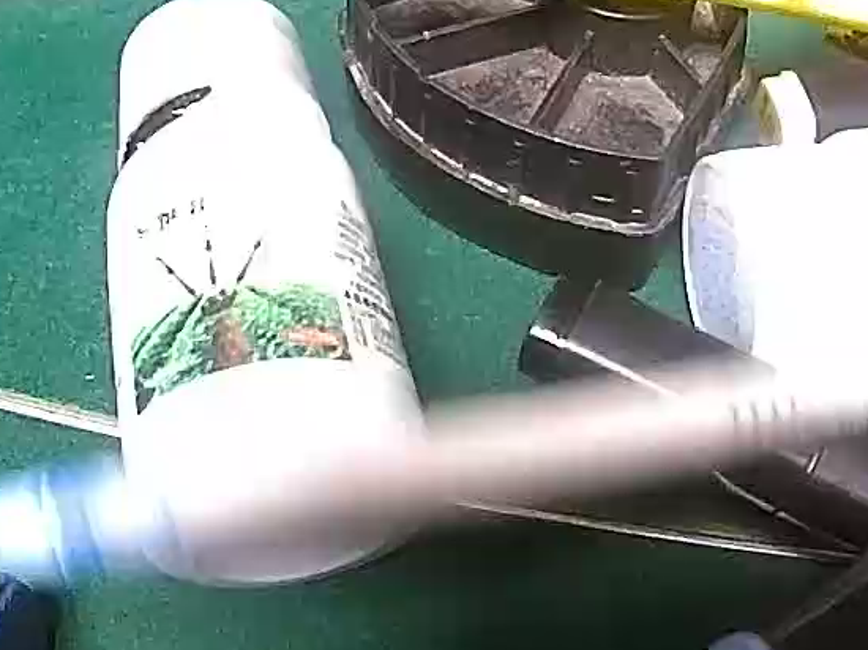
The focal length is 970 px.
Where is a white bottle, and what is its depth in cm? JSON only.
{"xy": [259, 344], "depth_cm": 9.6}
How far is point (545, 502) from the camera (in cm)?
12.2
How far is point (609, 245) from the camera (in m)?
0.132
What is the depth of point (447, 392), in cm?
13.2
